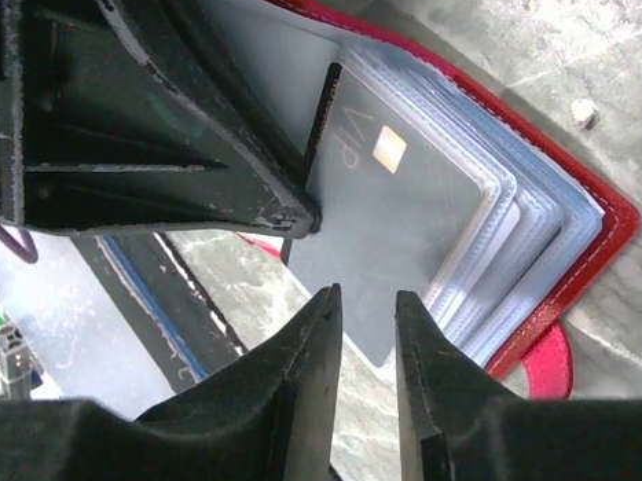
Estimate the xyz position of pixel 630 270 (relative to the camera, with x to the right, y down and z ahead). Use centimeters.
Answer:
(7.5, 0.7, 13.6)

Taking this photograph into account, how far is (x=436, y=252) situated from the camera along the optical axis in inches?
6.22

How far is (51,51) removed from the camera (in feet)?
0.452

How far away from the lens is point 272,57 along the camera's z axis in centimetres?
16.4

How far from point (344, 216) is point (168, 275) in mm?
193

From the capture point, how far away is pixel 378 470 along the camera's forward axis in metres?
0.269

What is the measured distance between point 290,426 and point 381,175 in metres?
0.098

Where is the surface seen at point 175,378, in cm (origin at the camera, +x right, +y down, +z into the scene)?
(-9.3, 9.0, 40.2)

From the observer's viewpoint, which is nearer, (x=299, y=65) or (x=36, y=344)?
(x=299, y=65)

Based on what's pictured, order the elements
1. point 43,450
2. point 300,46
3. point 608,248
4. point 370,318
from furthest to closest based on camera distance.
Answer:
point 370,318 → point 300,46 → point 608,248 → point 43,450

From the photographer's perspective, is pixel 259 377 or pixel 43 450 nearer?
pixel 43 450

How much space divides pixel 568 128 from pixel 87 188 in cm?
12.6

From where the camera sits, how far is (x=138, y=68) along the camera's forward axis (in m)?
0.142

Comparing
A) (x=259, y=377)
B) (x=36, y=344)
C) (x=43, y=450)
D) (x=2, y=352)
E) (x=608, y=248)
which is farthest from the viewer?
(x=2, y=352)

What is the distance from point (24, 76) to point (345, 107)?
0.076 metres

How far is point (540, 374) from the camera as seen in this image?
167mm

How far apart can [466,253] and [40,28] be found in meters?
0.108

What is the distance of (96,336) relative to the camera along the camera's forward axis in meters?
0.508

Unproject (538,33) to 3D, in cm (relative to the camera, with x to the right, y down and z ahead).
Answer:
(4.9, -4.7, 12.9)

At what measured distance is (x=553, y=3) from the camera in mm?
124

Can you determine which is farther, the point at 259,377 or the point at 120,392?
the point at 120,392

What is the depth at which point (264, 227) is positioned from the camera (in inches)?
7.28

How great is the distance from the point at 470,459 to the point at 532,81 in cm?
11.9
